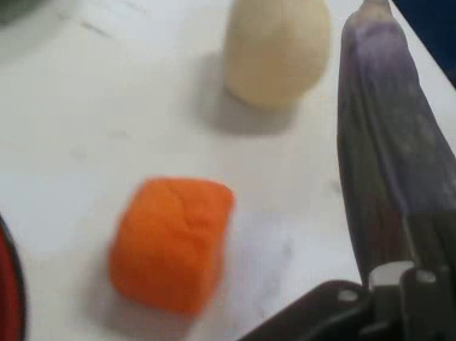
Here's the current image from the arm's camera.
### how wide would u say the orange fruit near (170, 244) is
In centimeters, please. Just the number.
5.0

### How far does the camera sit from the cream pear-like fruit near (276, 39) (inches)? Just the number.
15.6

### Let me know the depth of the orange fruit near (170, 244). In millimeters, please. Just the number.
321

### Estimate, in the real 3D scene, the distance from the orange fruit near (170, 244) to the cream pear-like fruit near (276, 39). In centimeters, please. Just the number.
13.4

